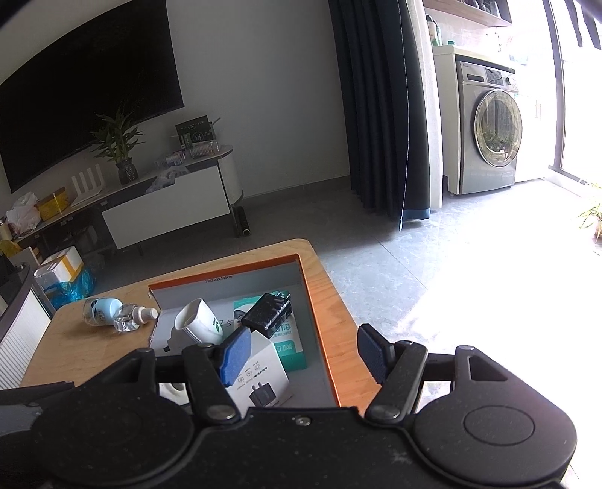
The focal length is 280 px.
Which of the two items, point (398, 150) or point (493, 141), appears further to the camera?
point (493, 141)

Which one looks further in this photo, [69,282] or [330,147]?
[330,147]

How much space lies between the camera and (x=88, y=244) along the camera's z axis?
4.193 feet

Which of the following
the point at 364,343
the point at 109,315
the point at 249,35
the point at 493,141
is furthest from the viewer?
the point at 493,141

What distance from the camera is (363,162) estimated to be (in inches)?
50.79

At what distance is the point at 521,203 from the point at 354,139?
110.5cm

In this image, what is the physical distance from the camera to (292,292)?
1.208ft

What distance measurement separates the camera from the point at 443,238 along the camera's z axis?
1.11 metres

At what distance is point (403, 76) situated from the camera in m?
0.84

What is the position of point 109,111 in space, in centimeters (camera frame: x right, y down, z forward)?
(-102.4, -81.0, 106.3)

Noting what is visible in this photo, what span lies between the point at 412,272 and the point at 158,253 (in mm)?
1261

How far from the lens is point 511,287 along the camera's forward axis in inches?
31.84

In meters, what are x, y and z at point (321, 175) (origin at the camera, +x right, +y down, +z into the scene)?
(0.117, -0.535, 1.657)

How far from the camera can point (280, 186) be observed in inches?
64.56

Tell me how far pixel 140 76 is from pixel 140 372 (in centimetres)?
159.7

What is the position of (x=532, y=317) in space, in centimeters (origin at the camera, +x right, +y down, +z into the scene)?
(76.3, 17.9, 68.4)

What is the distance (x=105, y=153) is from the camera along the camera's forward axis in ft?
3.57

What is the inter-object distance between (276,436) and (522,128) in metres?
2.12

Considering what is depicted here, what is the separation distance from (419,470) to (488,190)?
1.91 m

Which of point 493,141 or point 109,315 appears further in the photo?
point 493,141

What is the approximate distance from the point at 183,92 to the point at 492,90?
1719 mm

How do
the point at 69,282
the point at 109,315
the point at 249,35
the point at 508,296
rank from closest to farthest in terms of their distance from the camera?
the point at 109,315, the point at 508,296, the point at 69,282, the point at 249,35

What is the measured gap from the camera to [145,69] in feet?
3.36
